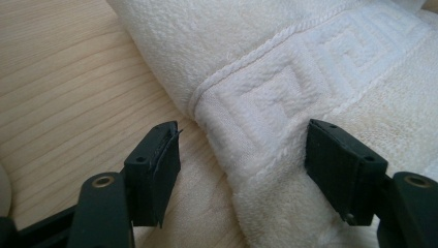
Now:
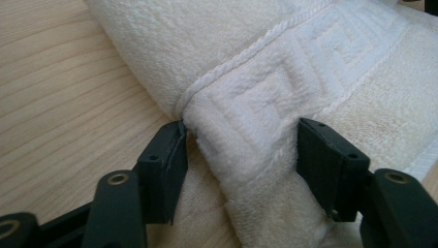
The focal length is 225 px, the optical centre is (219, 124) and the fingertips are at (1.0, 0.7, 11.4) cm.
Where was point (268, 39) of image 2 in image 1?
[275, 42]
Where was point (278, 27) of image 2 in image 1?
[286, 31]
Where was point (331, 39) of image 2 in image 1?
[340, 44]
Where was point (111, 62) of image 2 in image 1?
[138, 69]
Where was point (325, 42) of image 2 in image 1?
[334, 47]
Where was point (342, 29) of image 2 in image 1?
[353, 34]
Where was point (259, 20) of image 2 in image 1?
[268, 23]
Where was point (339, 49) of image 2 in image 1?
[350, 53]
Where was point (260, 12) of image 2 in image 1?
[269, 17]
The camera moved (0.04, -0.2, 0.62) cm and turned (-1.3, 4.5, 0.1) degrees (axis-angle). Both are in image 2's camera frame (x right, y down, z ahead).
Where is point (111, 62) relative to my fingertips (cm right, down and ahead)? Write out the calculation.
In image 1: (138, 69)
Lens distortion: small
Without the rotation = (138, 69) rotated by (1.3, -4.5, -0.1) degrees = (117, 62)
Parallax in x = 117 − 111 = 6 px, too small to triangulate
Estimated depth ≈ 12.6 cm
Right of the camera = (x − centre x) × depth ÷ focal length = (111 − 219) × 12.6 ÷ 225 = -6.0 cm
Down from the camera = (y − centre y) × depth ÷ focal length = (62 − 124) × 12.6 ÷ 225 = -3.5 cm
Offset = (right, down, depth) − fingertips = (-6.0, -3.5, 12.6) − (1.0, 0.7, 11.4) = (-7.0, -4.2, 1.2) cm
Between the fingers? no
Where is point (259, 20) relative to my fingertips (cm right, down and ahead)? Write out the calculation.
In image 1: (268, 23)
Lens distortion: small
Without the rotation = (268, 23) rotated by (1.3, -4.5, -0.1) degrees = (250, 18)
Parallax in x = 250 − 259 = -9 px, too small to triangulate
Estimated depth ≈ 10.6 cm
Right of the camera = (x − centre x) × depth ÷ focal length = (259 − 219) × 10.6 ÷ 225 = 1.9 cm
Down from the camera = (y − centre y) × depth ÷ focal length = (20 − 124) × 10.6 ÷ 225 = -4.9 cm
Offset = (right, down, depth) − fingertips = (1.9, -4.9, 10.6) − (1.0, 0.7, 11.4) = (0.9, -5.6, -0.8) cm
Between the fingers? no
